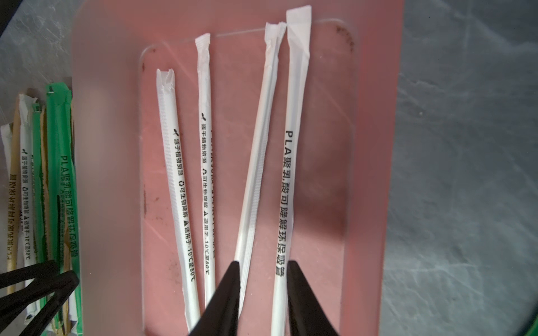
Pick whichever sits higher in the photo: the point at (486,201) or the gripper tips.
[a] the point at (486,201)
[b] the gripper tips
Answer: [a] the point at (486,201)
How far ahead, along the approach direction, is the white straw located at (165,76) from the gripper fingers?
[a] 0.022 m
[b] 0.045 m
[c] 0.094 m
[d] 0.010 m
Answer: [c] 0.094 m
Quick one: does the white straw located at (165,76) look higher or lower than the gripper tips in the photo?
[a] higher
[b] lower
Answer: [a] higher
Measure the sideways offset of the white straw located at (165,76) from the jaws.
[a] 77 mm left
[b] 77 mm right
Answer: [a] 77 mm left
